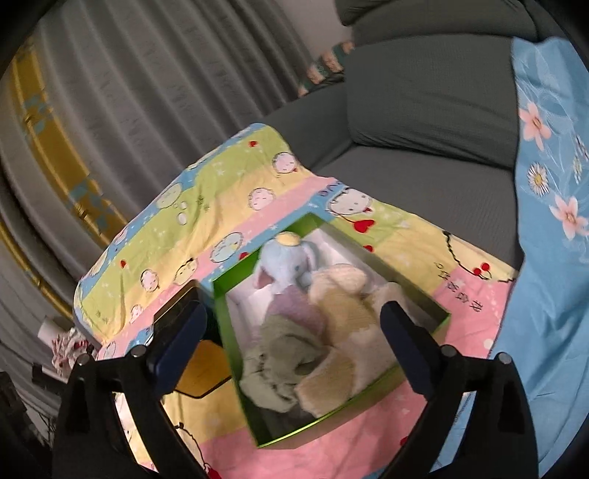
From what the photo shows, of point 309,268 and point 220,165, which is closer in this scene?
point 309,268

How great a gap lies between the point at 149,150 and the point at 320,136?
78.2 centimetres

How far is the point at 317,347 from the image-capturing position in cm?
17.1

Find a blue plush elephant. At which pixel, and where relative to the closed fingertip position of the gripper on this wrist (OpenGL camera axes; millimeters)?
(285,264), offset (-14, 7, -157)

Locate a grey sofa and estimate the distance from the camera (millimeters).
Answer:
(423, 122), 431 millimeters

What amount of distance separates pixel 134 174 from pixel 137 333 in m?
0.74

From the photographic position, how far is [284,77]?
1.01 metres

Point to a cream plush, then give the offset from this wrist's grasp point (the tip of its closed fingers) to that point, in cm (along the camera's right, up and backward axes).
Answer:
(346,310), offset (4.4, -2.4, -6.1)

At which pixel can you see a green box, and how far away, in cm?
(236,350), 24.6 cm

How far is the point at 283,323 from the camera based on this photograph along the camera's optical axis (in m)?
0.19

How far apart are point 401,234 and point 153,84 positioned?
1.19m

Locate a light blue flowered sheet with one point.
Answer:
(545, 221)

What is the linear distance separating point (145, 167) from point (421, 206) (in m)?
1.09

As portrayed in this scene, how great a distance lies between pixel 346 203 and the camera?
1.533 feet

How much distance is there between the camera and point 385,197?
1.441 ft

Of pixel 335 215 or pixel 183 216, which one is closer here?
pixel 335 215

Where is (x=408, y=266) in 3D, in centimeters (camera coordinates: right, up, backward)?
(16.0, -3.5, -29.1)

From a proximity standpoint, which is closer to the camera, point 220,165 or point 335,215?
point 335,215

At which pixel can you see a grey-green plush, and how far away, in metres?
[280, 354], 0.172 metres

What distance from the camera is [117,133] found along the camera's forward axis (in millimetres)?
716

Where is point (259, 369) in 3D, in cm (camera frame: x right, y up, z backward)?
(-3.4, -12.1, -18.7)

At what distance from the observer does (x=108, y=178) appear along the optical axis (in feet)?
2.49

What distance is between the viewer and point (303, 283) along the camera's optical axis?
0.30 m
